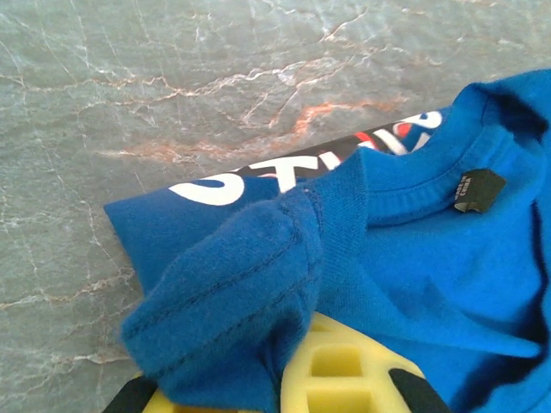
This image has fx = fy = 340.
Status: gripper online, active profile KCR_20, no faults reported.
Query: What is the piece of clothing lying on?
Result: The clothing is lying on a grey, marble-like surface with veins running through it.
Query: If you measured straight from the point at (332, 137) to the black tag at (478, 188) with a ruler, what would you get? Tell me briefly.
Result: Looks like 85 mm.
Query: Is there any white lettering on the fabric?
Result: Yes, part of some white lettering can be seen on the fabric.
Query: the depth at the point at (68, 268)? Answer in a sentence.
Result: It's about 124 mm away.
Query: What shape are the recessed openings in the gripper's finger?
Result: Roughly rectangular
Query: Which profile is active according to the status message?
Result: KCR_20
